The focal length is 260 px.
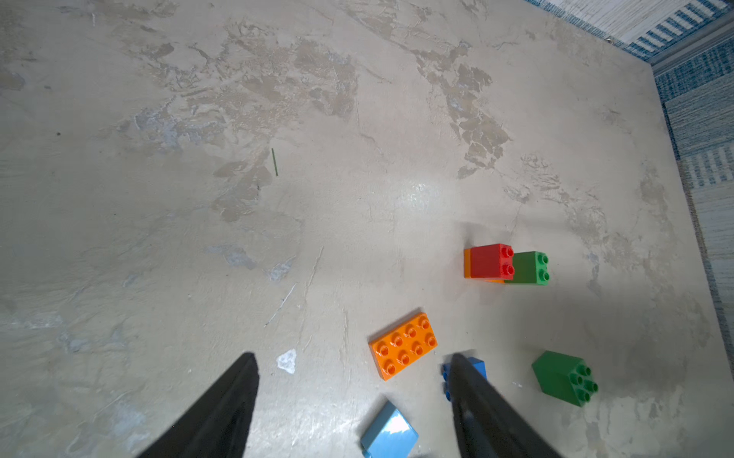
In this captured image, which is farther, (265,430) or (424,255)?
(424,255)

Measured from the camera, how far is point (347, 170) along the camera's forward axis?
0.881 feet

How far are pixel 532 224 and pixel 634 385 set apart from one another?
23.6cm

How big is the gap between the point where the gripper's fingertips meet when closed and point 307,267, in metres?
0.15

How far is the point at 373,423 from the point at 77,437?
20.4 centimetres

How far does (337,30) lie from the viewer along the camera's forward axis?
0.30 meters

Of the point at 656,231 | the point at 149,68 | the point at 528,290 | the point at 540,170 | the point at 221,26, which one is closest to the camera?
the point at 149,68

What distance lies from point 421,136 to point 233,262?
0.793 ft

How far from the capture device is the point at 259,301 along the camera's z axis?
0.22 meters

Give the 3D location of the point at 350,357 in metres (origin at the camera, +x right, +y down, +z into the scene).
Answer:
(-0.004, 0.113, 0.229)

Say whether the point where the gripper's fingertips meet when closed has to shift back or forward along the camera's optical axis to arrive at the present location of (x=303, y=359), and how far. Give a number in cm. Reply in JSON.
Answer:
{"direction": "forward", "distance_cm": 12.2}

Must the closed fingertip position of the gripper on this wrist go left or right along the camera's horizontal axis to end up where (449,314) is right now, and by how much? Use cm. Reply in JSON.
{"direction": "right", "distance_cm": 9.9}

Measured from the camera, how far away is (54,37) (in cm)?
21.0

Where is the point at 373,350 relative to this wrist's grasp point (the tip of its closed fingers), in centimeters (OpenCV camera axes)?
(1.6, 5.8, 13.5)

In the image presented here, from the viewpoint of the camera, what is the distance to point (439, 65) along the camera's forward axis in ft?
1.13

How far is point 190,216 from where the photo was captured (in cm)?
21.4

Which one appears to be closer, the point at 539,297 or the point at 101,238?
the point at 101,238

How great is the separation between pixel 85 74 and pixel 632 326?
0.68 m

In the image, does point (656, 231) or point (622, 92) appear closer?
point (656, 231)

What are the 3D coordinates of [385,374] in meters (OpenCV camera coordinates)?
(0.027, 0.126, 0.227)

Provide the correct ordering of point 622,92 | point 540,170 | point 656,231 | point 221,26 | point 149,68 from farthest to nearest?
1. point 622,92
2. point 656,231
3. point 540,170
4. point 221,26
5. point 149,68

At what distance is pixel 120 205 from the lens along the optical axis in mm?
200

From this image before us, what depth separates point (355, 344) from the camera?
233 millimetres

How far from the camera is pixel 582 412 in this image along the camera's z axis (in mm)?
298

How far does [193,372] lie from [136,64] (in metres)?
0.25

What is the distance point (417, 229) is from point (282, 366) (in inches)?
7.01

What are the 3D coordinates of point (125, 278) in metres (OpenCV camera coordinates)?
(-0.171, 0.039, 0.191)
